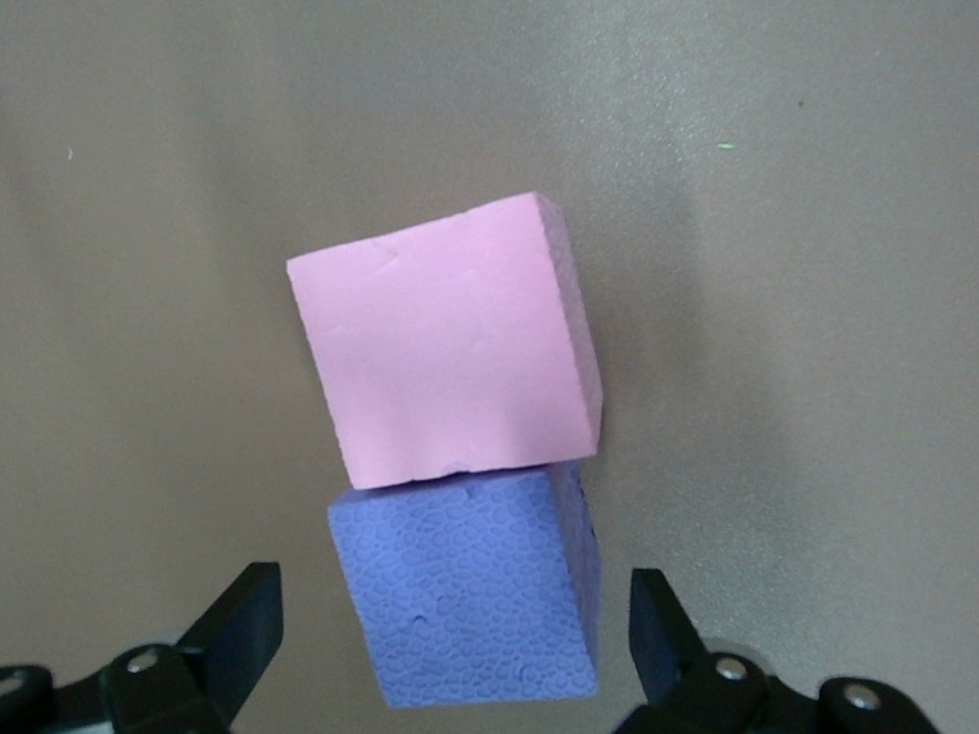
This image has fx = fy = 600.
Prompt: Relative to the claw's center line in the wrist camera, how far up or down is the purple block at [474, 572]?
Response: 1.5cm up

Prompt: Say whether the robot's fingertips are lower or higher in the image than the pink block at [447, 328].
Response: lower

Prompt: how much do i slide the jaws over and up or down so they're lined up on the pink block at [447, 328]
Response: 0.0cm left, then 7.5cm up

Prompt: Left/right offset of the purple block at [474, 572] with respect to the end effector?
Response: 0.6cm right

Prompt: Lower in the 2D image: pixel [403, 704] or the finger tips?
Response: pixel [403, 704]

